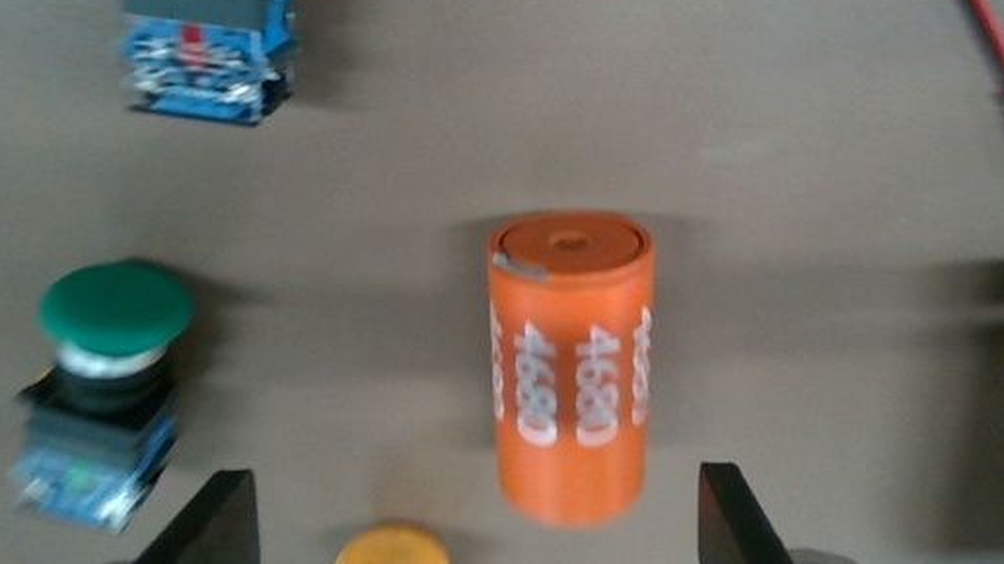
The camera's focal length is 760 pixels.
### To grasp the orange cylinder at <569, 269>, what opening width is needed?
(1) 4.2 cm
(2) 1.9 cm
(1)

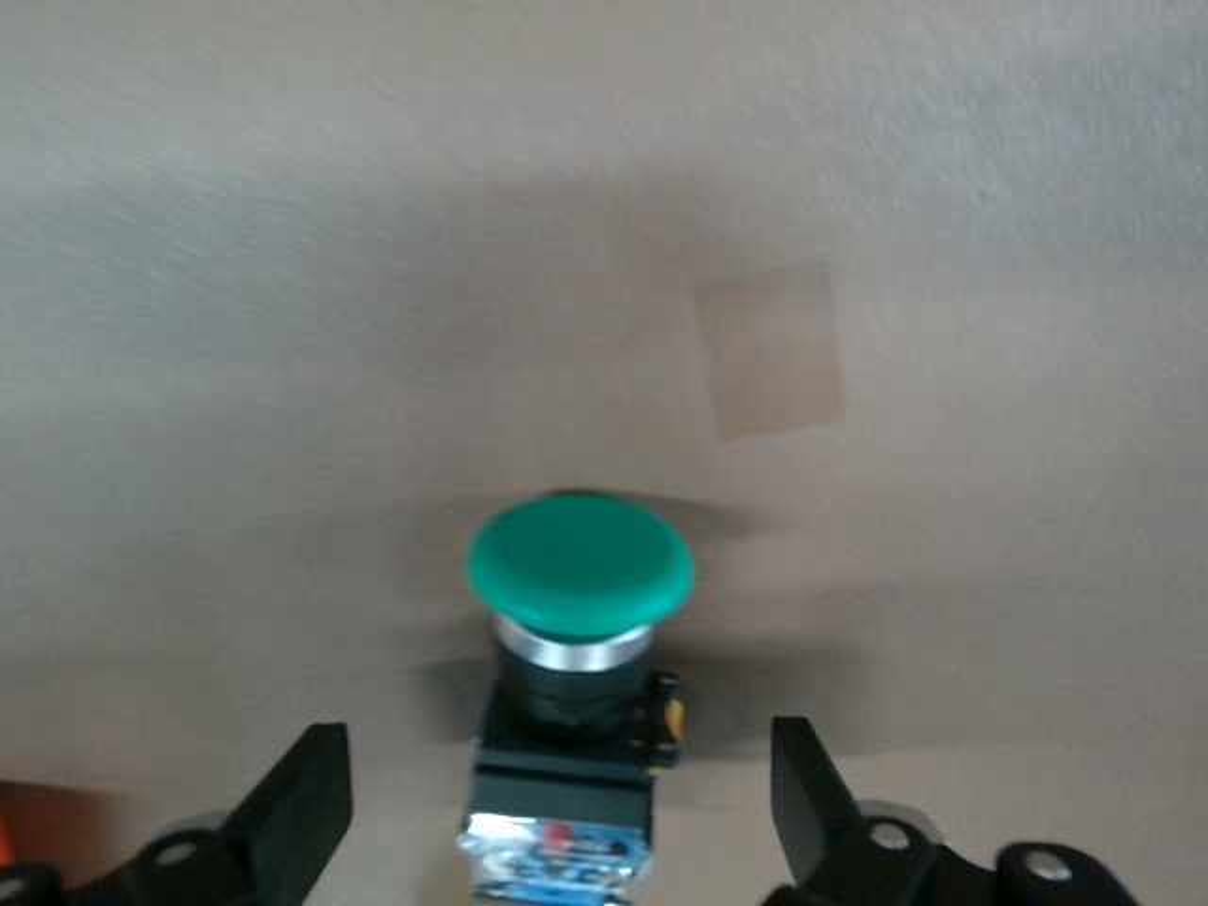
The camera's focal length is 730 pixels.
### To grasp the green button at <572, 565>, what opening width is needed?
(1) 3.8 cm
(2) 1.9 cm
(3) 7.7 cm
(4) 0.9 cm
(1)

